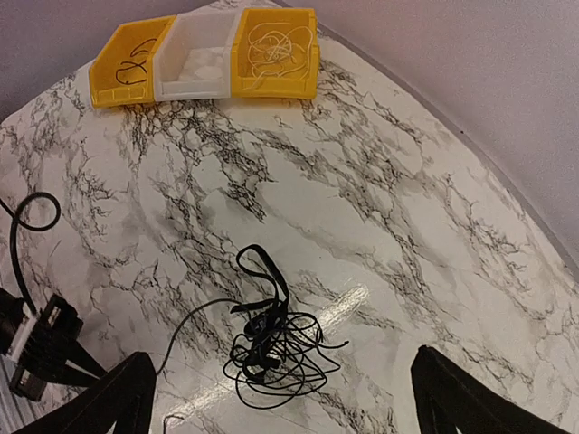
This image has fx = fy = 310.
(1) Left/right offset of the marble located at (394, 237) with respect to the end effector? Answer in a sentence.
Solution: With respect to the gripper tips, the lateral displacement of the marble is 13.4 cm right.
(2) Compute the distance along the gripper's forward axis from the finger tips to the marble. Answer in a sentence.
Solution: Along the gripper's pointing direction, the marble lies ahead of the fingertips by 24.3 cm.
